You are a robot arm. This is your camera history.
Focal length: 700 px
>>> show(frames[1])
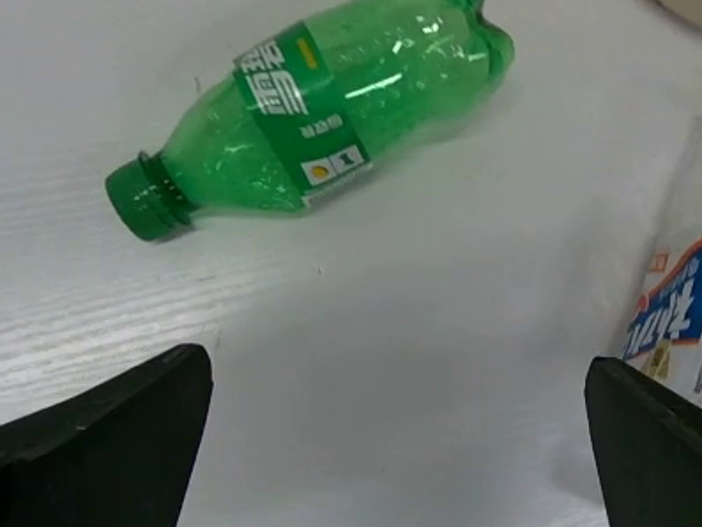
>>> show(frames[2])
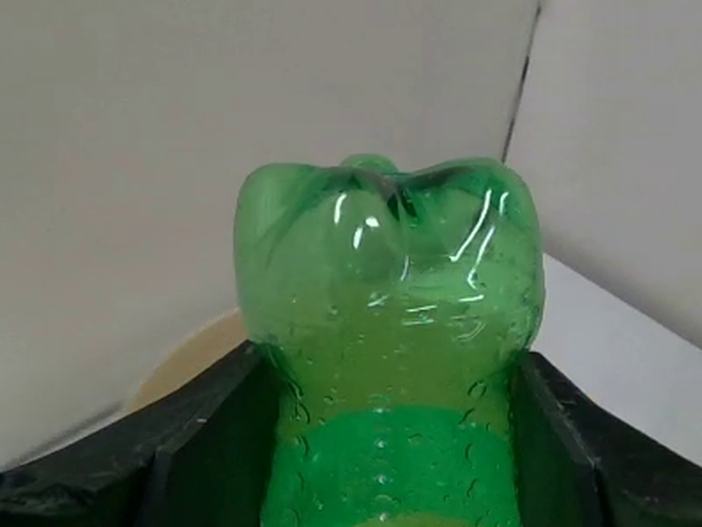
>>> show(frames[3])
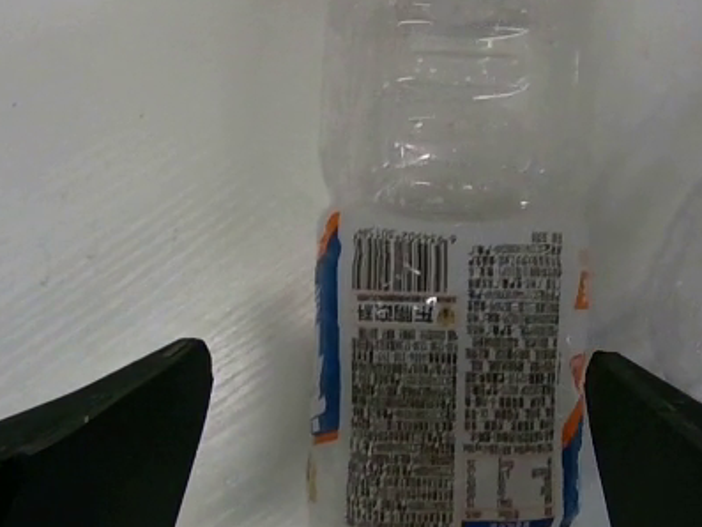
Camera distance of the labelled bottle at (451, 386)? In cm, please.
Approximately 14.6 cm
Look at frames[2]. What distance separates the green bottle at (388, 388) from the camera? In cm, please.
Approximately 12.3 cm
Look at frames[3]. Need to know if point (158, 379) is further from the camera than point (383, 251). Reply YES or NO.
NO
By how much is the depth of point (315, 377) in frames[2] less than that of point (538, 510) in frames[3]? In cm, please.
2.1 cm
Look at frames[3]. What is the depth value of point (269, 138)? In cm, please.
Approximately 21.4 cm
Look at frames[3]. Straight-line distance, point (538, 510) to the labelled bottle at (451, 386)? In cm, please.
Approximately 3.4 cm
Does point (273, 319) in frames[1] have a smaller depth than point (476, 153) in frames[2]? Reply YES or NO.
YES
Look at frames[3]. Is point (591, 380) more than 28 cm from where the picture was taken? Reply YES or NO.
NO
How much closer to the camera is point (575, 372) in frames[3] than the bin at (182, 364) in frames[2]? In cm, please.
21.3 cm
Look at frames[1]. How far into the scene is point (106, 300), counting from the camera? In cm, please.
Approximately 28.1 cm
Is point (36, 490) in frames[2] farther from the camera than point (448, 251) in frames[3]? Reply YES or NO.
NO
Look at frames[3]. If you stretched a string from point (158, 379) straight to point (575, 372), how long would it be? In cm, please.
Approximately 8.9 cm
